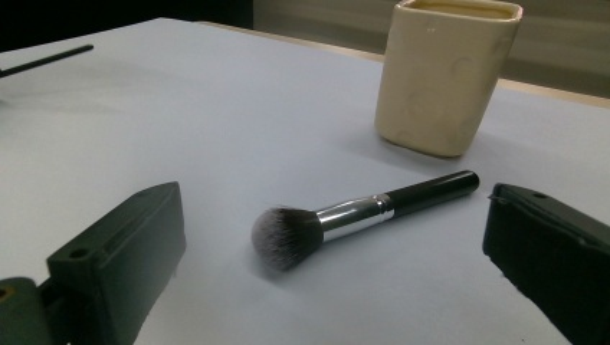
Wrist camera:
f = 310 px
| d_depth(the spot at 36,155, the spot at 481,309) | 9.9 centimeters. |
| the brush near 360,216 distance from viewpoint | 18.9 centimeters. |
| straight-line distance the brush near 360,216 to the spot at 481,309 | 7.7 centimeters. |
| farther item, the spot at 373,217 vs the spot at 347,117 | The spot at 347,117. |
